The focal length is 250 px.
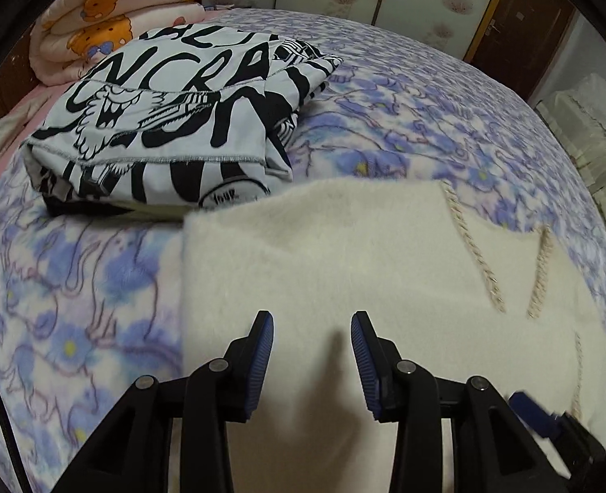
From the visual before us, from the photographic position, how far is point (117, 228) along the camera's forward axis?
0.602ft

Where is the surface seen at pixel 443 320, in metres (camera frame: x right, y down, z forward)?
(0.100, 0.052, 0.156)

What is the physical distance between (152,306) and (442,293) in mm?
218

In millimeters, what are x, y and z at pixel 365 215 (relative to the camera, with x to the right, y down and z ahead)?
(46, -23, 183)

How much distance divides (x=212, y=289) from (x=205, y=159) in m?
0.084

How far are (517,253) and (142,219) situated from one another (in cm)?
37.5

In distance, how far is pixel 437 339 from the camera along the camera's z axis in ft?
0.489

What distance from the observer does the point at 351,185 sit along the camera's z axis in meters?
0.193

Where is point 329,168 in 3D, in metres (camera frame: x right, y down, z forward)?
(0.024, -0.072, 0.226)

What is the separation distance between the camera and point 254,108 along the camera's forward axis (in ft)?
0.556

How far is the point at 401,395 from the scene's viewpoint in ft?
0.209

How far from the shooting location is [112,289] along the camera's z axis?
16.0cm

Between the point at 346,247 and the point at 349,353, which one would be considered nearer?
the point at 349,353

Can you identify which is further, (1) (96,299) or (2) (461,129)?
(2) (461,129)

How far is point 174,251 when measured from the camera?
0.182 meters

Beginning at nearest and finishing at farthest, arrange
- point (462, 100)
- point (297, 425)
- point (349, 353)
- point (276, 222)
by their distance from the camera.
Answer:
point (297, 425) < point (349, 353) < point (276, 222) < point (462, 100)

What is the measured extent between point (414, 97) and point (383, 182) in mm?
277

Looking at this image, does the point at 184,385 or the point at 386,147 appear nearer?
the point at 184,385

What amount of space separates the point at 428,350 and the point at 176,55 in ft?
1.219

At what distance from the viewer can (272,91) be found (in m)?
0.183

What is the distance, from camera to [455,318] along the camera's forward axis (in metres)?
0.158

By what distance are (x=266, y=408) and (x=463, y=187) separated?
0.285 m

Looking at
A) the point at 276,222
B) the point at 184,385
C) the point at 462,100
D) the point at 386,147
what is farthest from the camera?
the point at 462,100
